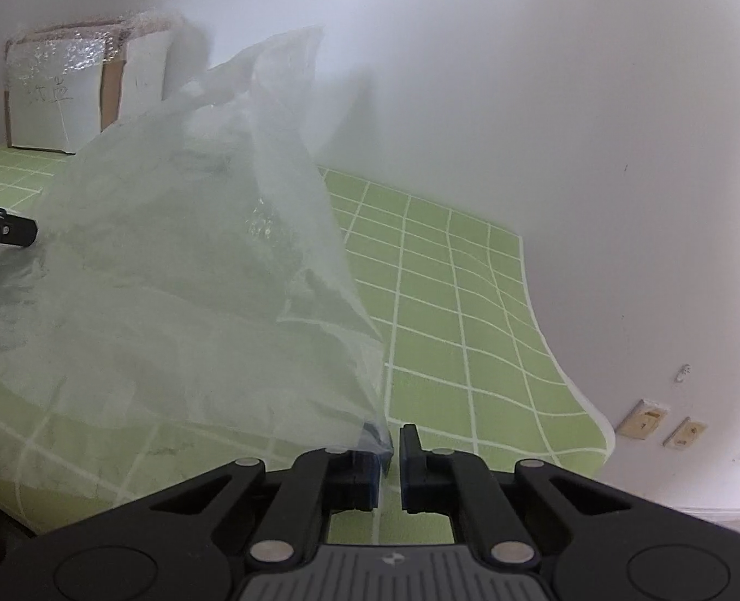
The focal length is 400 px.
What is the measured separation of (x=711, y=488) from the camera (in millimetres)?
803

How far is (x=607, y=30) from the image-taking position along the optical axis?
1.190ft

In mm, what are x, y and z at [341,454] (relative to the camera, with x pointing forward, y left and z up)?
(93, 7, -36)

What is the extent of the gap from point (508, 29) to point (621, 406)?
67.6 cm

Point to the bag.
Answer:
(175,268)

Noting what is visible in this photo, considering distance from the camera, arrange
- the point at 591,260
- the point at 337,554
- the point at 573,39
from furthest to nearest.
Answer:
the point at 591,260, the point at 573,39, the point at 337,554

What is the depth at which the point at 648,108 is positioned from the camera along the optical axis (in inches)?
15.87

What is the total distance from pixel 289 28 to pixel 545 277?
1.580 feet

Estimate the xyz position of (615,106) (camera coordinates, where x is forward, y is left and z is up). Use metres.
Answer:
(0.413, -0.306, 0.256)

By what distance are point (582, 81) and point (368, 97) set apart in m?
0.267

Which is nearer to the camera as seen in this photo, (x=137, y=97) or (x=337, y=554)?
(x=337, y=554)

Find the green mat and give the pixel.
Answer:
[448,323]

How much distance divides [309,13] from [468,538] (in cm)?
52.5

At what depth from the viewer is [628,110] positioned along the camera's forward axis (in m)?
0.412

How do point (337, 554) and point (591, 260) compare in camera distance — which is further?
point (591, 260)

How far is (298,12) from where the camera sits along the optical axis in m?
0.403

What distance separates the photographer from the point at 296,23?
0.410 m

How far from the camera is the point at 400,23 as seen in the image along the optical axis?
403 mm

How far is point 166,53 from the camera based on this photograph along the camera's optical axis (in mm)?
407
